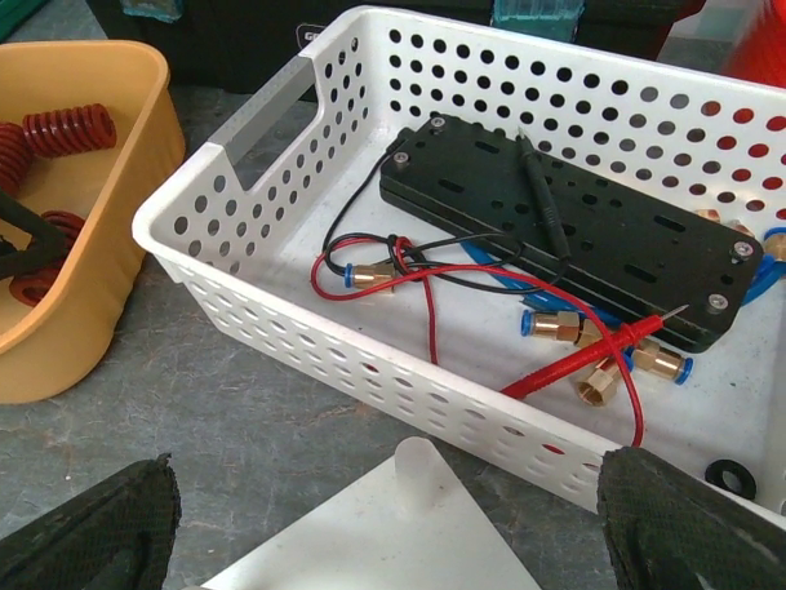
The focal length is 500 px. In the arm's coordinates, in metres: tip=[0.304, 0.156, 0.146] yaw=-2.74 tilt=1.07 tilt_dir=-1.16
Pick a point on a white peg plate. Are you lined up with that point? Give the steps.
White peg plate: at (386, 557)
Where the gripper would land if lowered straight down: (387, 566)
Offset right in the image ≈ 0.001 m
Offset up in the image ≈ 0.004 m
Image right, in the arm's axes = (cos(yaw), sin(yaw)) = (cos(-2.74), sin(-2.74)) = (-0.920, -0.391)
Image up, in the arm's axes = (-sin(yaw), cos(yaw)) = (0.391, -0.920)
Move = offset right · image right + offset up · image up = 0.001 · (-0.920, -0.391) + 0.004 · (0.391, -0.920) = (0.001, -0.004) m
Goal = tip + move = (0.304, 0.156) + (0.001, -0.004) = (0.305, 0.152) m
Length of the move = √(0.001² + (-0.004)²) = 0.004 m
Lined up (within 0.02 m)? 0.004 < 0.02, so yes
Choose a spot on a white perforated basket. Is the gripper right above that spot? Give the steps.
White perforated basket: at (258, 297)
Where the gripper would land if lowered straight down: (387, 566)
Offset right in the image ≈ -0.045 m
Offset up in the image ≈ 0.081 m
Image right, in the arm's axes = (cos(yaw), sin(yaw)) = (cos(-2.74), sin(-2.74)) = (-0.920, -0.391)
Image up, in the arm's axes = (-sin(yaw), cos(yaw)) = (0.391, -0.920)
Move = offset right · image right + offset up · image up = -0.045 · (-0.920, -0.391) + 0.081 · (0.391, -0.920) = (0.073, -0.057) m
Goal = tip + move = (0.304, 0.156) + (0.073, -0.057) = (0.377, 0.099) m
Length of the move = √(0.073² + (-0.057)²) = 0.093 m
Lined up (within 0.02 m)? 0.093 ≥ 0.02, so no
